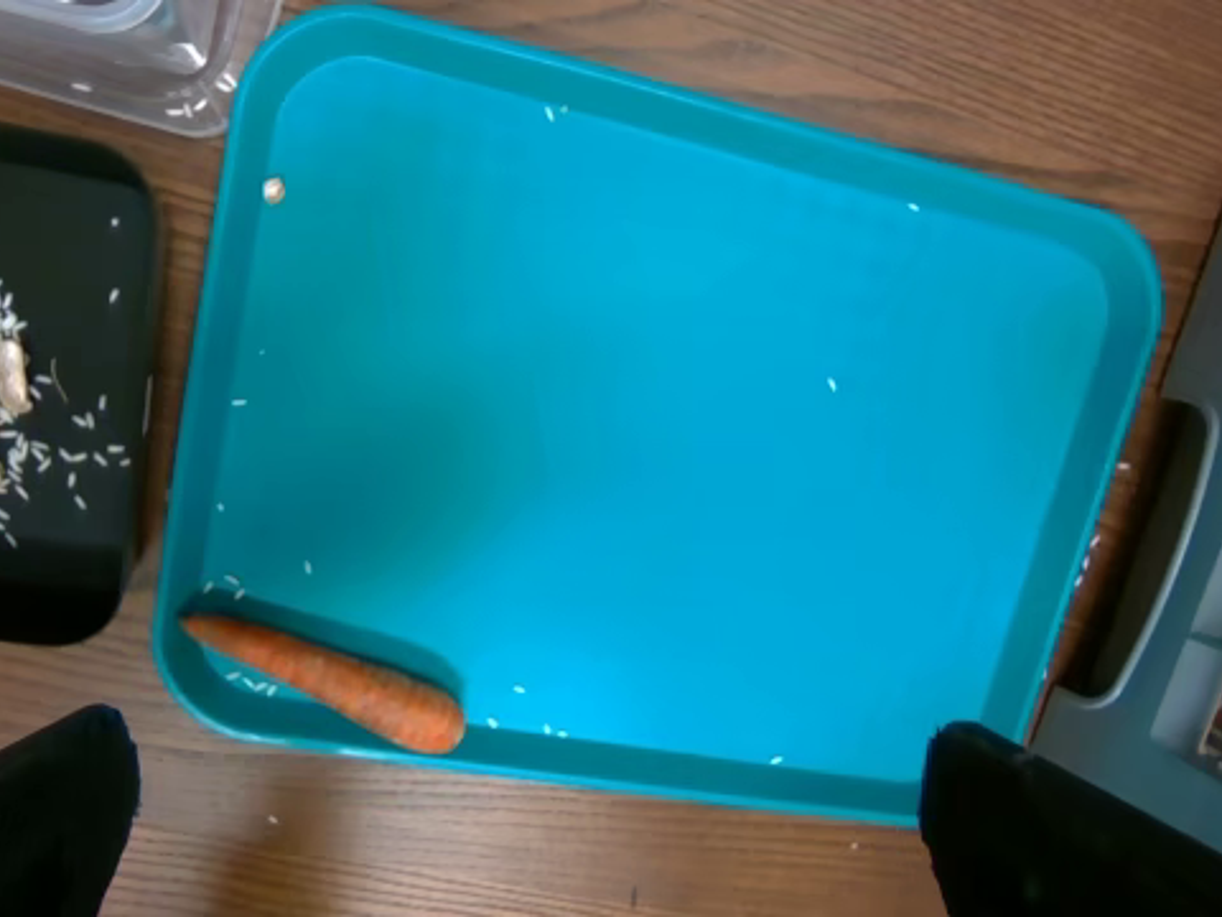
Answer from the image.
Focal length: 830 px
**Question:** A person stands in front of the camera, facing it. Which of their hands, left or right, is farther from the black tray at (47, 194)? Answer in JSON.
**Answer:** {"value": "left"}

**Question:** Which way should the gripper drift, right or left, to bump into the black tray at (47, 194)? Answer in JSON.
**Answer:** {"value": "left"}

